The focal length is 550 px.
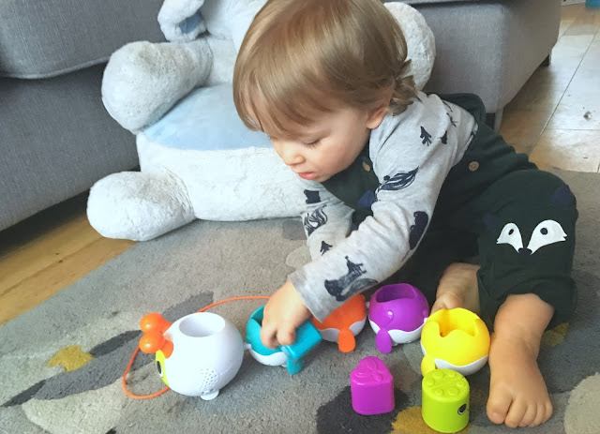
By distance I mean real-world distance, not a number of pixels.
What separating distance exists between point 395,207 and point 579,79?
4.67 feet

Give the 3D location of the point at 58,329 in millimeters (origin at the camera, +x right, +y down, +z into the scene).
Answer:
(-351, 163, 797)

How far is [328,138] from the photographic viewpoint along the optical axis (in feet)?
2.13

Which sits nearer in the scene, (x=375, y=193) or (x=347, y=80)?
(x=347, y=80)

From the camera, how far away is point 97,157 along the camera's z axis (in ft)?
3.88

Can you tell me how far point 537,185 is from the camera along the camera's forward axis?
0.71 meters

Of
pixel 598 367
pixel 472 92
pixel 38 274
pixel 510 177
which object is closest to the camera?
pixel 598 367

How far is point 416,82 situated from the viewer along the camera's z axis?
3.60 feet

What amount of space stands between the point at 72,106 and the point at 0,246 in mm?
324

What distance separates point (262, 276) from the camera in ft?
2.79

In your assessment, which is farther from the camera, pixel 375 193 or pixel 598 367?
pixel 375 193

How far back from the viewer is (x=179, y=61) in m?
1.11

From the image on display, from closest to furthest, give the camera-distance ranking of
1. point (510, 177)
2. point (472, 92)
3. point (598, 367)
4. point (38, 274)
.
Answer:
point (598, 367) < point (510, 177) < point (38, 274) < point (472, 92)

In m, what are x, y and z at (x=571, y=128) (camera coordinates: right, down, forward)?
(0.66, -0.21, 1.33)

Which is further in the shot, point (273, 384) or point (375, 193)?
point (375, 193)

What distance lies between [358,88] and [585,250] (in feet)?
1.45

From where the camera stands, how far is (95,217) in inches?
39.3

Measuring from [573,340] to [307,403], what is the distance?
321mm

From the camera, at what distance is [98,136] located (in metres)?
1.18

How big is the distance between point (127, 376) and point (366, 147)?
0.42 m

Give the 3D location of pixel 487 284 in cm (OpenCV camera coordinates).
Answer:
(23, 8, 66)

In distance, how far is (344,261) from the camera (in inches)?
23.7

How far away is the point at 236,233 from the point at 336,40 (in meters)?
0.50
